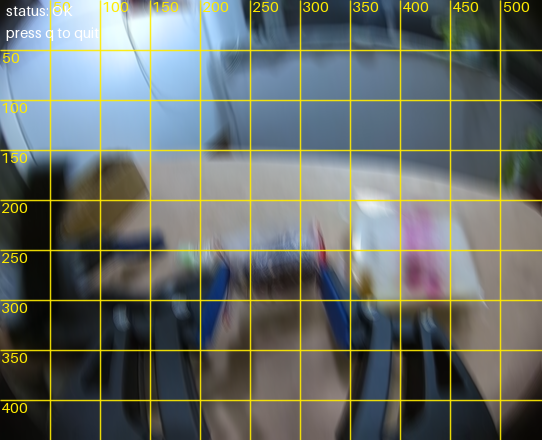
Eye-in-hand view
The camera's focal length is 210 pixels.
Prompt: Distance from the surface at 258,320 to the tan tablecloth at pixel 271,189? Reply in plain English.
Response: Measured in 3D, the distance from the tan tablecloth at pixel 271,189 to the surface at 258,320 is 146 mm.

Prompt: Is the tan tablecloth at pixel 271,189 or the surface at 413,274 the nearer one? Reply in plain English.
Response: The nearer to the camera, of the tan tablecloth at pixel 271,189 and the surface at 413,274, is the surface at 413,274.

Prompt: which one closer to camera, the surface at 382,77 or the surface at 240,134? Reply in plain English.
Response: From the camera's viewpoint, the closer of the surface at 382,77 and the surface at 240,134 is the surface at 382,77.

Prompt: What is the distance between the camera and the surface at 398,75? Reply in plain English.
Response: From the lens, the surface at 398,75 is about 411 mm away.

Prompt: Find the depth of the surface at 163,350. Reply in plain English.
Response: The estimated depth of the surface at 163,350 from the camera is 48 mm.

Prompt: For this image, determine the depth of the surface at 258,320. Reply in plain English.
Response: The distance between the lens and the surface at 258,320 is 136 mm.

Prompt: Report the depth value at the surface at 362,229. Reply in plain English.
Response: The depth of the surface at 362,229 is 130 mm.

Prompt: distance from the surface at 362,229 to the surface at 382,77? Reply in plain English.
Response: The surface at 362,229 and the surface at 382,77 sit about 562 mm from each other.

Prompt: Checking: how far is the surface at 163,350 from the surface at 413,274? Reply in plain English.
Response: A string stretched from the surface at 163,350 to the surface at 413,274 would measure 131 mm.

